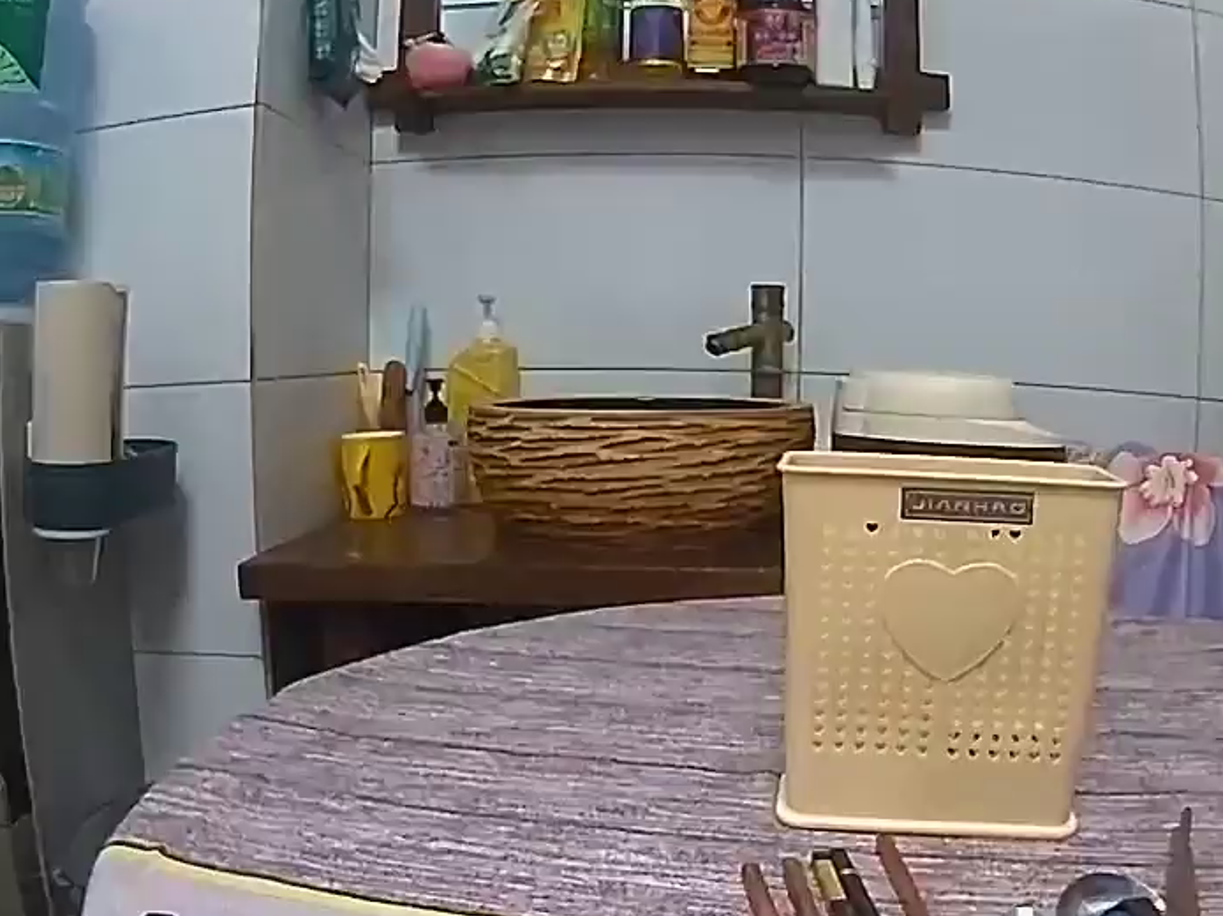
Planning a pinch grasp on the cream perforated utensil holder: how wide is it?
=> Around 0.130 m across.
Depth reading at the reddish-brown chopstick at [797, 883]?
=> Somewhere near 0.397 m.
